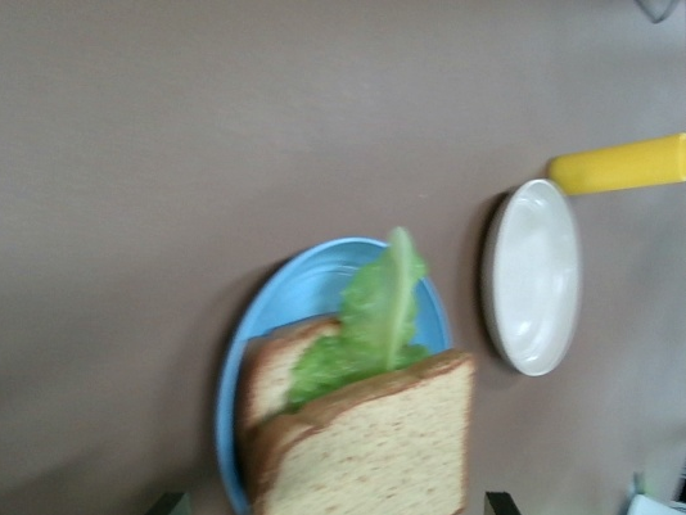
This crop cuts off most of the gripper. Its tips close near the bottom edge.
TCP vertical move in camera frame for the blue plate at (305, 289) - Up.
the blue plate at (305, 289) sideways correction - Left 1 inch.
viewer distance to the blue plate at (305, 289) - 12 inches.
